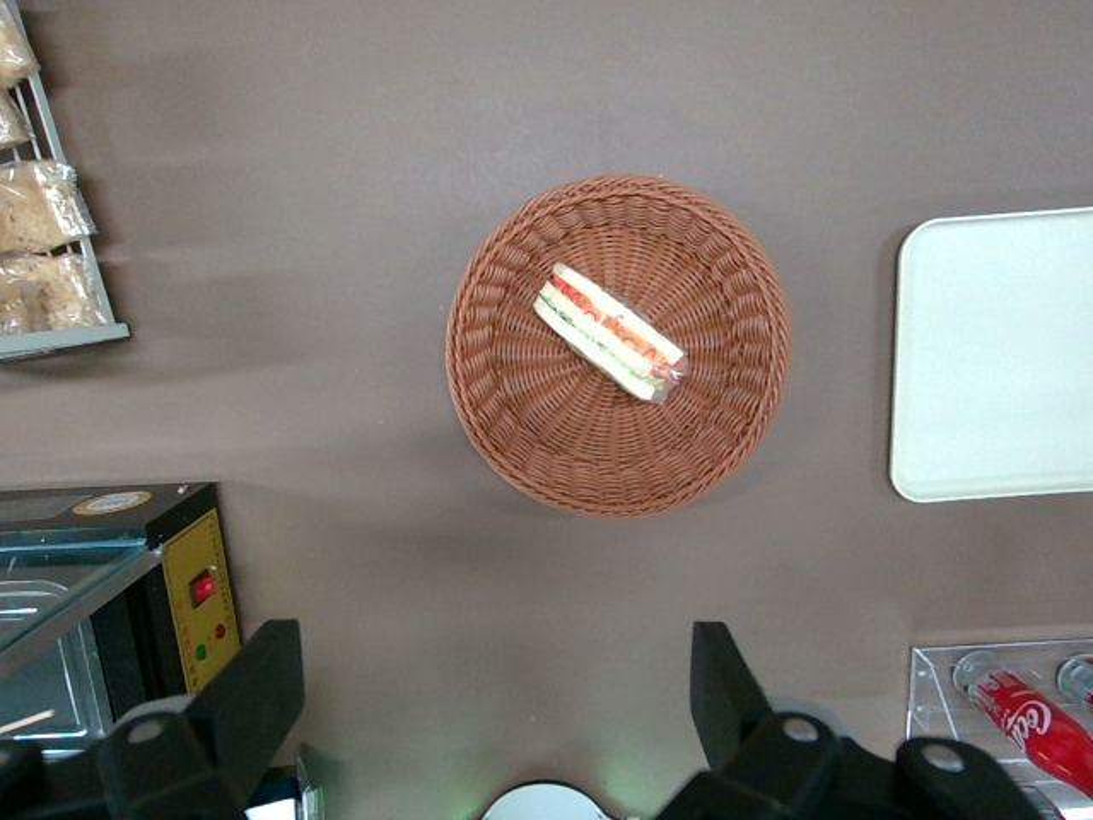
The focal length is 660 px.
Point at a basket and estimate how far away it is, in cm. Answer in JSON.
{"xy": [513, 426], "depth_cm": 61.3}
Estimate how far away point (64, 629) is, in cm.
43.4
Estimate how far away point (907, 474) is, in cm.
64.2
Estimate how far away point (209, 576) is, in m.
0.63
